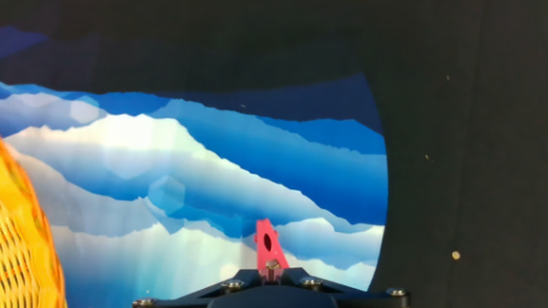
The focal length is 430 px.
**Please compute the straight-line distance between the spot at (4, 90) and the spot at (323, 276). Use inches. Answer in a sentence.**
I get 9.9 in.

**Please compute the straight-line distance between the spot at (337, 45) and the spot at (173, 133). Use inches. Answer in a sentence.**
I get 5.3 in.

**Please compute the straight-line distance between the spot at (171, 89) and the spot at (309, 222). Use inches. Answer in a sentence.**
I get 5.3 in.

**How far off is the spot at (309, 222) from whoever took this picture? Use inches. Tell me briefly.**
Maybe 11.8 in.

